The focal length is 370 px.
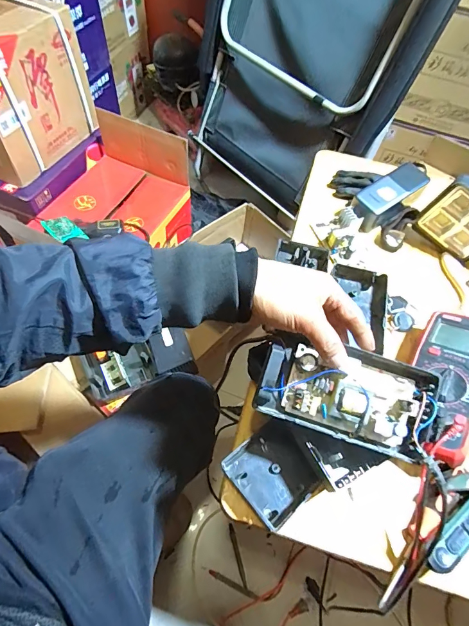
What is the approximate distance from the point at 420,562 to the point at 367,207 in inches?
18.50

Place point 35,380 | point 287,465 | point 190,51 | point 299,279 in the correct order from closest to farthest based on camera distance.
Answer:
point 299,279
point 287,465
point 35,380
point 190,51

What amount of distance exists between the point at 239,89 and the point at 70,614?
120.7 centimetres

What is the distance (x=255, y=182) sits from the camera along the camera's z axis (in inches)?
47.01

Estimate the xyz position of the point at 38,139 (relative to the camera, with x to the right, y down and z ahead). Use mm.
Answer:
(-471, -419, 886)

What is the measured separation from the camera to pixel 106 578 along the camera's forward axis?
0.430 meters

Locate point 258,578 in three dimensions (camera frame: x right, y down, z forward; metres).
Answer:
(0.052, 0.577, 0.802)

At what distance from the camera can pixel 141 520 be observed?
472 millimetres

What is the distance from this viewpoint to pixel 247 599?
769mm

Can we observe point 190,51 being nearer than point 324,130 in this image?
No

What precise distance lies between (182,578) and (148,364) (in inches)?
18.73

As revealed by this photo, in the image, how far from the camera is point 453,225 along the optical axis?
0.571 metres

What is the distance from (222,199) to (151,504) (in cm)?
107.0

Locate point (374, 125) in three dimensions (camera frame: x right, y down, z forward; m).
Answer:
(0.307, -0.413, 0.809)

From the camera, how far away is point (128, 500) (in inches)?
18.67

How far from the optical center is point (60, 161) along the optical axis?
0.961 meters

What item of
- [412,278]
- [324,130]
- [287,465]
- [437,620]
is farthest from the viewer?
[324,130]

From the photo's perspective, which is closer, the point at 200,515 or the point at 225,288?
the point at 225,288

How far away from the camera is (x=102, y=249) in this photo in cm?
30.1

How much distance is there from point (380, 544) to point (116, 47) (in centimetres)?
168.7

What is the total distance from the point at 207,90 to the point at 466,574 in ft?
4.134

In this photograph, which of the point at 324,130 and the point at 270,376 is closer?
the point at 270,376

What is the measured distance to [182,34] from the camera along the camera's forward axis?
48.86 inches
